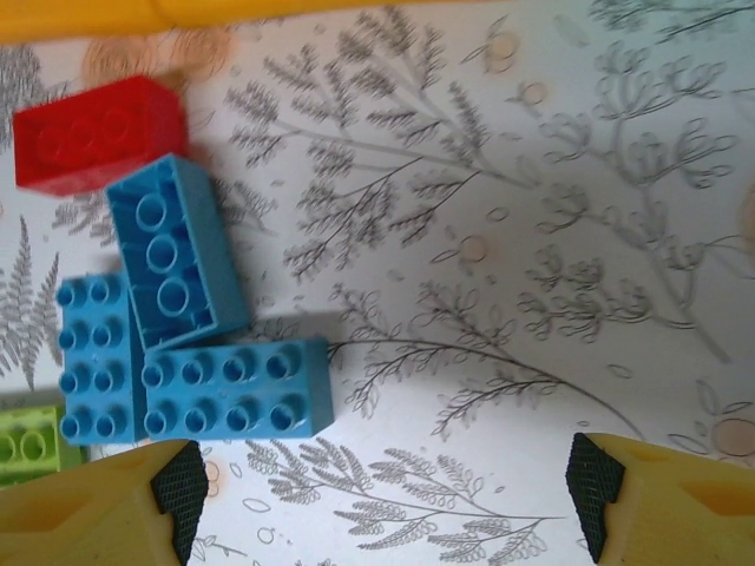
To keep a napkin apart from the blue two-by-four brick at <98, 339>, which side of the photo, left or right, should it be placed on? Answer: Right.
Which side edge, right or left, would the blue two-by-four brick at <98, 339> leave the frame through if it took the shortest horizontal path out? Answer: Left.
